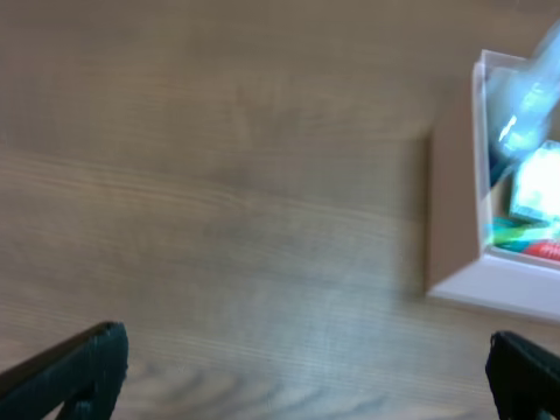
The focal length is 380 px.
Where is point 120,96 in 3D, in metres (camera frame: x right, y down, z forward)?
(-0.163, -0.117, 0.402)

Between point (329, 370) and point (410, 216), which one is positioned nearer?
point (329, 370)

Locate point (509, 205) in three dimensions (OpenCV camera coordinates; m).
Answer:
(0.228, -0.004, 0.360)

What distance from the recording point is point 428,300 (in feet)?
1.05

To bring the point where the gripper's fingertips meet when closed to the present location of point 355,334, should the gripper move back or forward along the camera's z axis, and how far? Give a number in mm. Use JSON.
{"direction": "forward", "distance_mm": 211}

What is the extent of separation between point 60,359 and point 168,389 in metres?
0.24

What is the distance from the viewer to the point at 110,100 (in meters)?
0.40

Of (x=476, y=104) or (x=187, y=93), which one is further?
(x=187, y=93)

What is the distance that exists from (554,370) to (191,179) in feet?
1.08

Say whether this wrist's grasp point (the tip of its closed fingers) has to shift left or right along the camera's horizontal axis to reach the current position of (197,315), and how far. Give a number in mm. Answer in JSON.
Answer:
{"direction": "left", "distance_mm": 71}

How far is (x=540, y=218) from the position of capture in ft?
1.11

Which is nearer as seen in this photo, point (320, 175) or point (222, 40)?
point (320, 175)

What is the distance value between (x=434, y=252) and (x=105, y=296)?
27.8cm

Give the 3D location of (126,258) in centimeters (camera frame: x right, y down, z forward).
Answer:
(-12.8, 4.1, 32.6)

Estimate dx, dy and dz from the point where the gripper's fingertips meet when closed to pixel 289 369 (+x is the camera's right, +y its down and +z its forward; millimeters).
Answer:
(2, 89, 197)

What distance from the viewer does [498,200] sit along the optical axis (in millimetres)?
364

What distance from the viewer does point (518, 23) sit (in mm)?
486

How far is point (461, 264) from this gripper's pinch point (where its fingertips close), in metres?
0.22

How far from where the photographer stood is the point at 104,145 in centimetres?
37.4

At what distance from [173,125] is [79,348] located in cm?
33.5

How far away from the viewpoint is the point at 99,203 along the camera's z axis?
34.6 centimetres

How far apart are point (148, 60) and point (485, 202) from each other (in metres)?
0.37

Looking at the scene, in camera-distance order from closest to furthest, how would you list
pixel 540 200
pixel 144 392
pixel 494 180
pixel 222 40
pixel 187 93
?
pixel 144 392 → pixel 494 180 → pixel 540 200 → pixel 187 93 → pixel 222 40

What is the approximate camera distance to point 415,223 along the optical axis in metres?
0.35

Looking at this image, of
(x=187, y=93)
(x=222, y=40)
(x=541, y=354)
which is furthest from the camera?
(x=222, y=40)

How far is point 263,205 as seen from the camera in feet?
1.16

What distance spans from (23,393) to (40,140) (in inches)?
14.61
